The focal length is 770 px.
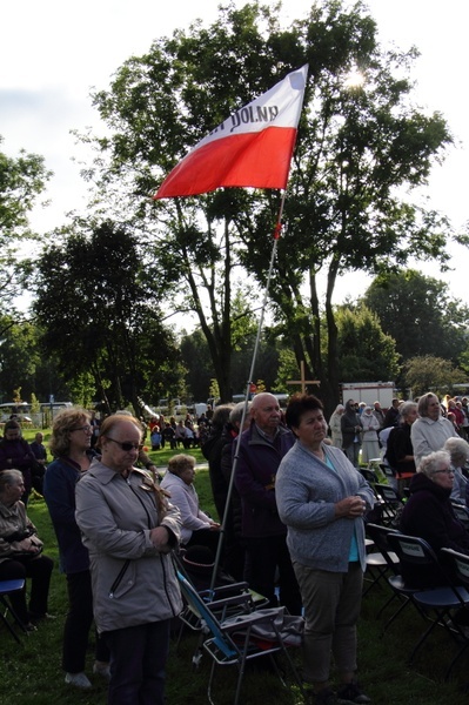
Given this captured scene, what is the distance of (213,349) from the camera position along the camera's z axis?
30.4 meters

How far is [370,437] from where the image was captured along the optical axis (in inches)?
773

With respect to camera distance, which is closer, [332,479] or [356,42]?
[332,479]

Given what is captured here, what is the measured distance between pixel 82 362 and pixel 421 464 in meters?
25.3

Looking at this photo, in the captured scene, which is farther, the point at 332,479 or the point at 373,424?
the point at 373,424

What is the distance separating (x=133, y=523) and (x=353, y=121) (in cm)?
2268

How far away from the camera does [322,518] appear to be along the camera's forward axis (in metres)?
4.51

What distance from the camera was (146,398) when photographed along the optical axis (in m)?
34.7

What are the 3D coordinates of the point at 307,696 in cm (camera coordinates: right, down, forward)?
(47, 220, 492)

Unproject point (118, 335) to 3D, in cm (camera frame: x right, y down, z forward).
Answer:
(-463, -68, 3061)

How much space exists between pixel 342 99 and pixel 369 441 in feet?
38.0

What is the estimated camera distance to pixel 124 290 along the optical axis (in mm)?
29891

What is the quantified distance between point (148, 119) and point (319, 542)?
25.6m

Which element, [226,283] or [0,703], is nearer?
[0,703]

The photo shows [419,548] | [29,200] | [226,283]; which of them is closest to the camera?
[419,548]

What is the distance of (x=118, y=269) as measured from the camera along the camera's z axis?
29.9 meters

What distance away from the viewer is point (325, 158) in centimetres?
2570

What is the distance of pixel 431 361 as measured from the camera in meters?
63.2

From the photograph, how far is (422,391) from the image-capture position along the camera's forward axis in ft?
200

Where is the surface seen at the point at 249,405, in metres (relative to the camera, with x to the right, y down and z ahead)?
(0.12, 0.43, 6.16)

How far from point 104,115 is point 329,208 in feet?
37.7

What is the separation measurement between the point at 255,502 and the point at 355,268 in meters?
19.6

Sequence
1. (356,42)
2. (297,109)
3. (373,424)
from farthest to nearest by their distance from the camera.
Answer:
(356,42), (373,424), (297,109)
